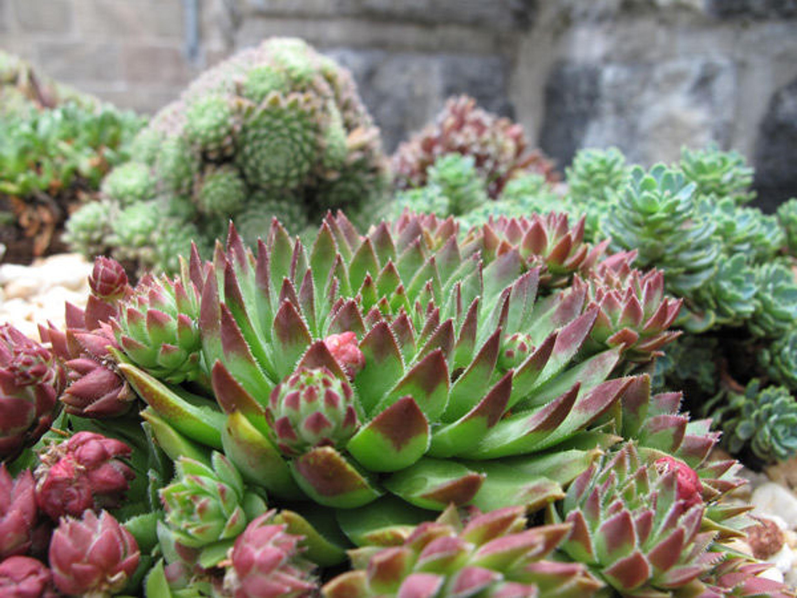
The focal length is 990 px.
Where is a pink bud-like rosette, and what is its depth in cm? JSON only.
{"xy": [83, 475], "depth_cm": 21.0}
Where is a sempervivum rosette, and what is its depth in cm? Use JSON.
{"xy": [390, 373], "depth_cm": 21.8}
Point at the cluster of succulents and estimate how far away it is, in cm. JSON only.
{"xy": [241, 160], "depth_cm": 39.1}
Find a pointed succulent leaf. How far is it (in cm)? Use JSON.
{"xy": [178, 407], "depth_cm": 21.1}
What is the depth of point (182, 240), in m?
0.390
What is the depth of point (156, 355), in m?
0.222
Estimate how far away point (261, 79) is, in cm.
39.0
